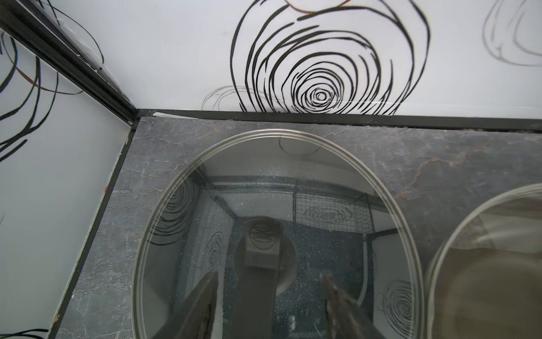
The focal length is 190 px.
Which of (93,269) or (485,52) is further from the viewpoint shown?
(93,269)

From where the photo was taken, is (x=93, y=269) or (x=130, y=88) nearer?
(x=93, y=269)

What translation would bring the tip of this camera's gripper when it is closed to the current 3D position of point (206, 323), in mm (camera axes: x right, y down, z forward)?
(-23, 2, -25)

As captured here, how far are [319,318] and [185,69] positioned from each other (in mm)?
429

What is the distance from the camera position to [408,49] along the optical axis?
0.269 m

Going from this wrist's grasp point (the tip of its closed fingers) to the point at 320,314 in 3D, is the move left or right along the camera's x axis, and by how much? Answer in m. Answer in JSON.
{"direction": "right", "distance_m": 0.069}

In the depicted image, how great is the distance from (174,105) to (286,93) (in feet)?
0.852

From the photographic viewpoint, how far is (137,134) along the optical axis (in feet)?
1.311

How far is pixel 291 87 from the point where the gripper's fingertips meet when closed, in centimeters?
32.7

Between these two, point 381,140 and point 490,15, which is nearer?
point 490,15

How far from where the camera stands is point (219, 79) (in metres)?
0.356

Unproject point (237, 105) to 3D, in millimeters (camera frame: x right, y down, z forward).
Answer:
(-67, -132, 404)

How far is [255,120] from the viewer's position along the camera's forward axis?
39.5 centimetres

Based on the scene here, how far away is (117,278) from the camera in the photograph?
0.305 metres

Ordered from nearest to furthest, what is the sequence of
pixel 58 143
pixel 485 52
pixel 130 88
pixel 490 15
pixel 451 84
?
pixel 490 15
pixel 485 52
pixel 451 84
pixel 58 143
pixel 130 88

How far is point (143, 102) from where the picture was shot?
1.421ft

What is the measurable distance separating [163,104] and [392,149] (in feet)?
1.569

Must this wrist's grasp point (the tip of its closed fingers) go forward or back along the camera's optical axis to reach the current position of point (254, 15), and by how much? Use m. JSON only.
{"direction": "forward", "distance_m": 0.162}

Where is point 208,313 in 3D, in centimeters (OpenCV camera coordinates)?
(-2.3, 5.1, 7.3)

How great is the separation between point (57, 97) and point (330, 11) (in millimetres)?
459

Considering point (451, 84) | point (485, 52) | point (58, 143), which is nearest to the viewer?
point (485, 52)

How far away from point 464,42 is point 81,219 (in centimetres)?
68.8

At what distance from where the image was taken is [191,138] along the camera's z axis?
14.98 inches

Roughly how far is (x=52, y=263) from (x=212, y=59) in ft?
1.437

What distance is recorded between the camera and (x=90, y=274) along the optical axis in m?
0.312

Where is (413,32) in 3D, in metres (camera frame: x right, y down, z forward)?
(0.191, -0.173, 0.250)

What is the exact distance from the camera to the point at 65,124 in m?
0.340
